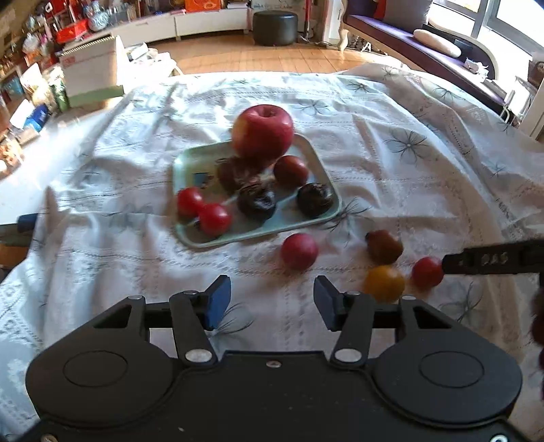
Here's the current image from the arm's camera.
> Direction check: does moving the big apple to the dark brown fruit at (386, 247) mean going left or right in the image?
Right.
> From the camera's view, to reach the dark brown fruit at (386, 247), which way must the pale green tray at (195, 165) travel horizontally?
Right.
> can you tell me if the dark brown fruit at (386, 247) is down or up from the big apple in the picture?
Down.
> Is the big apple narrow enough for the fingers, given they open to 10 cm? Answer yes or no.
Yes.
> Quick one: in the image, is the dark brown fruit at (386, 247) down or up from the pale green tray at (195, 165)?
Down.
